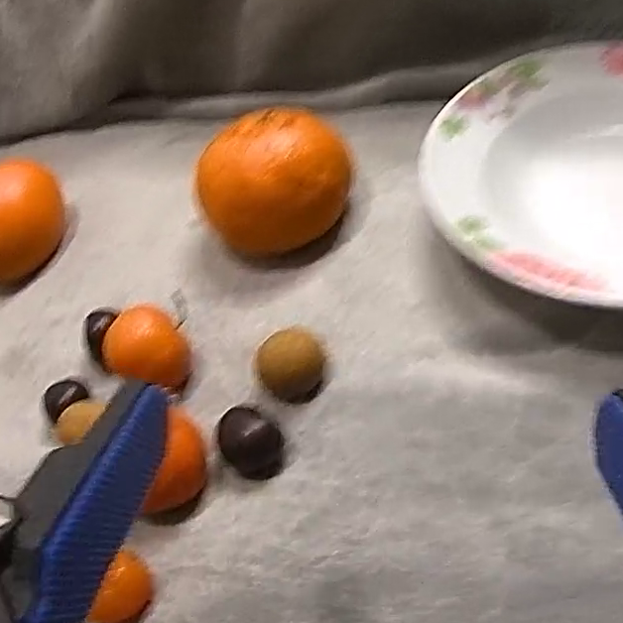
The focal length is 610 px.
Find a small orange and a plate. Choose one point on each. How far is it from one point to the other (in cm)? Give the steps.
Small orange: at (275, 176), depth: about 25.0 cm
Plate: at (611, 176), depth: about 26.8 cm
Difference in the image plane: about 15.0 cm
Depth difference = 26.8 - 25.0 = 1.8 cm
Distance = sqrt(difference in the image plane^2 + depth difference^2) = sqrt(15.0^2 + 1.8^2) = 15.1 cm
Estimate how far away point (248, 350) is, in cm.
24.1
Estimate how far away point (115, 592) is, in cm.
15.2
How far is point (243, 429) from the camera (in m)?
0.19
